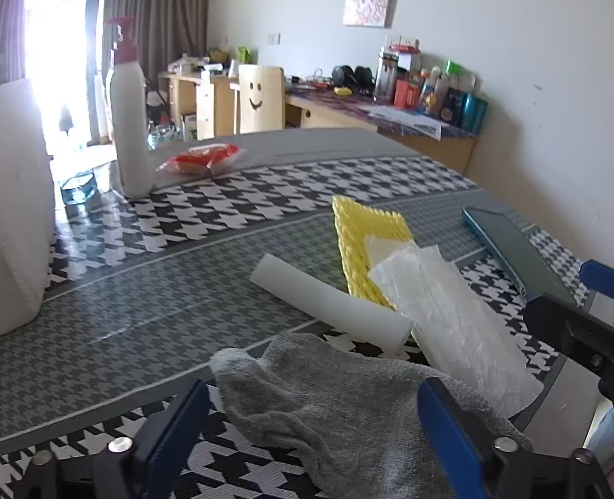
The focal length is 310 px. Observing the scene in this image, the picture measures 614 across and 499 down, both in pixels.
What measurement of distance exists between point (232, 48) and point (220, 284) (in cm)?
290.2

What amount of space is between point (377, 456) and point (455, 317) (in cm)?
8.1

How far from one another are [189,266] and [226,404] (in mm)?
127

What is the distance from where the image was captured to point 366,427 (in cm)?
12.4

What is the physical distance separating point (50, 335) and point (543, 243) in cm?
51.2

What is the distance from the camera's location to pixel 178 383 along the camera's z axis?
0.14 metres

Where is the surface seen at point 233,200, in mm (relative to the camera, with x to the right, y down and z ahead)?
(-70, -48, 290)

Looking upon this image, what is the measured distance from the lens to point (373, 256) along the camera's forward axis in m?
0.20

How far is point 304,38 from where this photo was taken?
1.57 meters

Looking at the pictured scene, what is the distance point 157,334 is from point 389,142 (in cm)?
52.0

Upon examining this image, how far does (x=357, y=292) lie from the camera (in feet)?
0.60

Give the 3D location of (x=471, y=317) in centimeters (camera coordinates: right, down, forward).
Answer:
(8.9, 3.4, 14.8)

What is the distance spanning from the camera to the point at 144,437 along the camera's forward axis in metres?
0.06

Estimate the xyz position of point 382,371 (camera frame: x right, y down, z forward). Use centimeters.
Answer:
(3.7, 5.9, 14.0)

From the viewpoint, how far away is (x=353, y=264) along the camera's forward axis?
193 mm

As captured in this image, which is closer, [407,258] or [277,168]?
[407,258]

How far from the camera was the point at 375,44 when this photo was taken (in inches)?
47.19

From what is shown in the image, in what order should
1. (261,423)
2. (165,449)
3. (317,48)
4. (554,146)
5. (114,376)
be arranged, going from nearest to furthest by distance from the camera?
(165,449)
(261,423)
(114,376)
(554,146)
(317,48)

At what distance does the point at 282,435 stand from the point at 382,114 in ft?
2.84

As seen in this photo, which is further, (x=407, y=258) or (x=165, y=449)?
(x=407, y=258)

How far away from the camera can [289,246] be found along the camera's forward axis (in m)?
0.24

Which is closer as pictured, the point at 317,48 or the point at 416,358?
the point at 416,358

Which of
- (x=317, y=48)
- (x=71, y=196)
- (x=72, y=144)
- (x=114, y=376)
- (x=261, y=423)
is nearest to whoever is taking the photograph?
(x=261, y=423)
